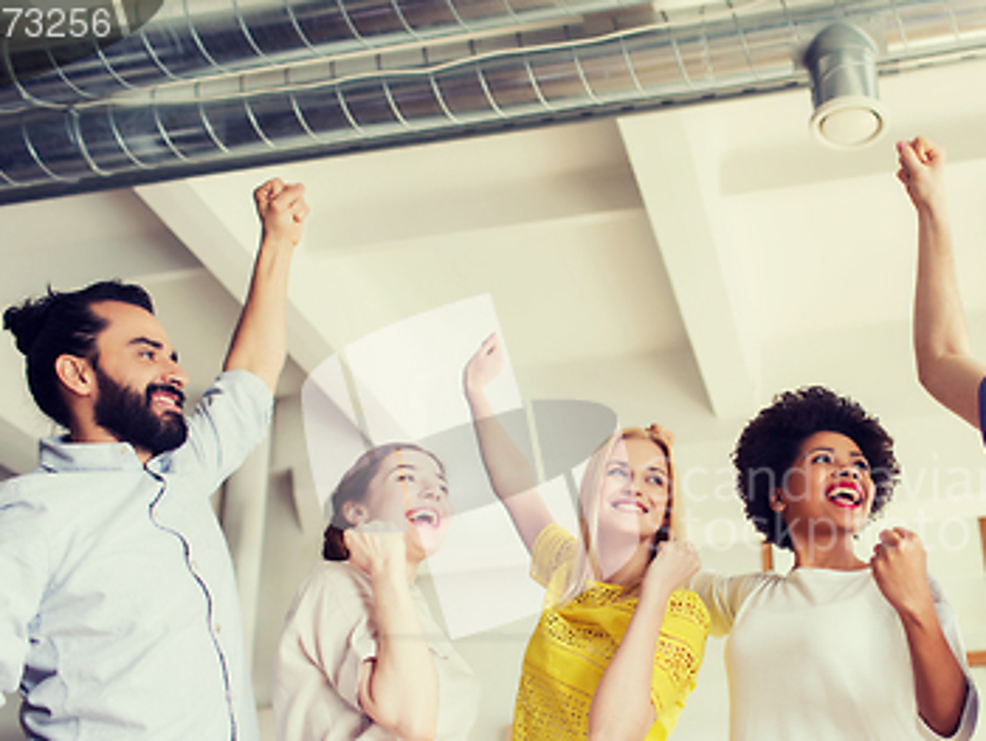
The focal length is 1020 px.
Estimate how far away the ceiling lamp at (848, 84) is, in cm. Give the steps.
Edges: (836, 22), (849, 146)
Actual size ≈ 23.3 cm
Size in the image = √((849 − 836)² + (146 − 22)²) = 125 px
Distance from the camera = focal length × actual size / size in the image = 1020 × 23.3 / 125 = 190.1 cm
